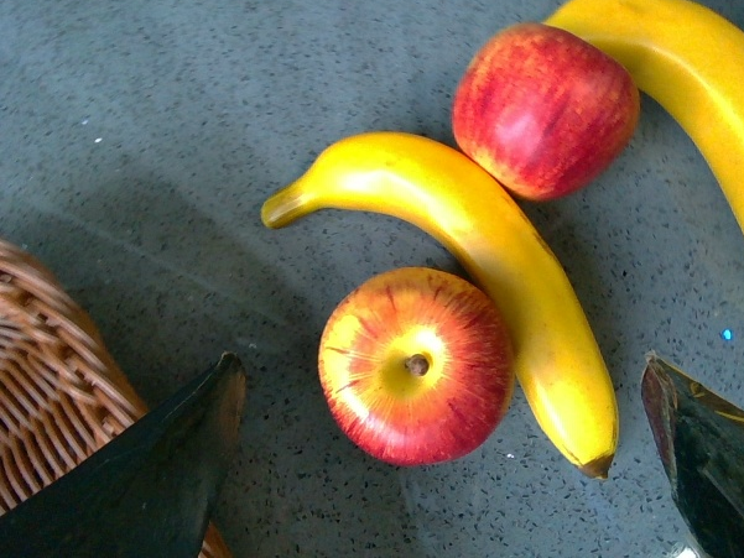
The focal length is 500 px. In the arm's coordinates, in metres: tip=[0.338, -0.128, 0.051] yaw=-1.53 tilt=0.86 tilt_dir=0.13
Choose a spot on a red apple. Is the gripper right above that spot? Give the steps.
Red apple: at (416, 371)
Where the gripper would land: (439, 398)
Offset right in the picture ≈ -0.009 m
Offset up in the picture ≈ 0.009 m
Picture right, in the arm's axes = (cos(yaw), sin(yaw)) = (cos(-1.53), sin(-1.53)) = (0.041, -0.999)
Picture up, in the arm's axes = (-sin(yaw), cos(yaw)) = (0.999, 0.041)
Move = offset right × picture right + offset up × picture up = -0.009 × (0.041, -0.999) + 0.009 × (0.999, 0.041) = (0.009, 0.009) m
New position = tip + move = (0.338, -0.128) + (0.009, 0.009) = (0.347, -0.119) m
Distance to move = √(0.009² + 0.009²) = 0.013 m
Lined up (within 0.02 m)? 0.013 < 0.02, so yes
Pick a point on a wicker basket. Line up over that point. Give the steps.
Wicker basket: at (47, 416)
Where the gripper would land: (439, 398)
Offset right in the picture ≈ -0.176 m
Offset up in the picture ≈ -0.006 m
Picture right, in the arm's axes = (cos(yaw), sin(yaw)) = (cos(-1.53), sin(-1.53)) = (0.041, -0.999)
Picture up, in the arm's axes = (-sin(yaw), cos(yaw)) = (0.999, 0.041)
Move = offset right × picture right + offset up × picture up = -0.176 × (0.041, -0.999) + (-0.006) × (0.999, 0.041) = (-0.013, 0.176) m
New position = tip + move = (0.338, -0.128) + (-0.013, 0.176) = (0.325, 0.048) m
Distance to move = √((-0.013)² + 0.176²) = 0.176 m
Lined up already (within 0.02 m)? 0.176 ≥ 0.02, so no
